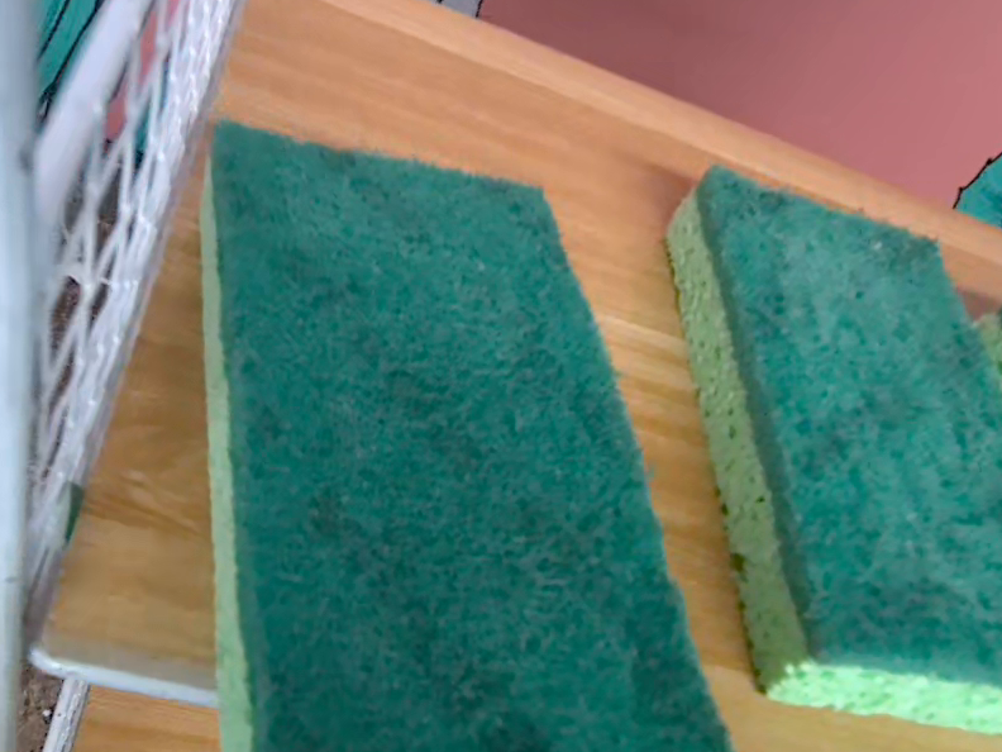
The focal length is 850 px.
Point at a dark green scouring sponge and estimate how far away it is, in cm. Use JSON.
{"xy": [461, 669], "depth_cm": 11.2}
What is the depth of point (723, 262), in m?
0.188
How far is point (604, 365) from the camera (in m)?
0.151
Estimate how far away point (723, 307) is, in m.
0.185
